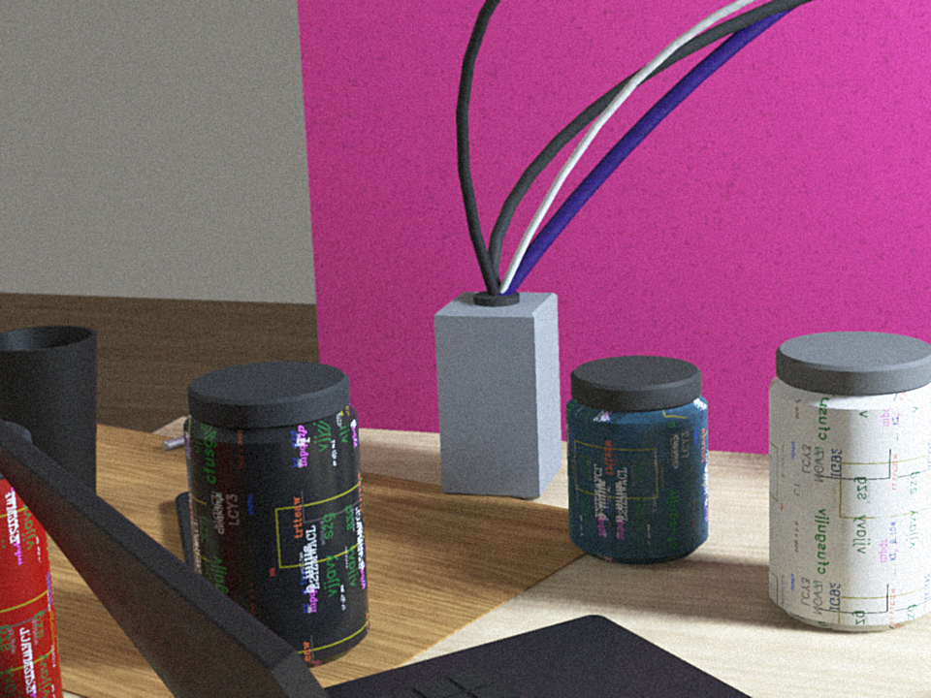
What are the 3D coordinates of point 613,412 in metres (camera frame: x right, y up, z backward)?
(0.082, -0.035, -0.943)

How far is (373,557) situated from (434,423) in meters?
0.559

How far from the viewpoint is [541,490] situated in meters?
1.083

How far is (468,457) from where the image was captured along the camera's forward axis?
3.559 ft

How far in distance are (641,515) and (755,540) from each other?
0.088 meters

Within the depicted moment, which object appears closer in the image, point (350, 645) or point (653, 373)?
point (350, 645)

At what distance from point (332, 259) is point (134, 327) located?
14.383ft

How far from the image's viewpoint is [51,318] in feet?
19.699

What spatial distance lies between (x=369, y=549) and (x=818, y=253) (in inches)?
21.74

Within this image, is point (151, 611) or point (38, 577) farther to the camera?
point (38, 577)

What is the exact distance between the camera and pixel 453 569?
966 millimetres

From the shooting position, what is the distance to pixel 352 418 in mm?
838

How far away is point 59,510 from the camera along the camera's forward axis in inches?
23.21

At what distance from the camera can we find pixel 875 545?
0.844 meters

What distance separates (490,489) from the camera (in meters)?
1.086

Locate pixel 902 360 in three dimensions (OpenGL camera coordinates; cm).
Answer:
(21.5, -0.5, -83.8)
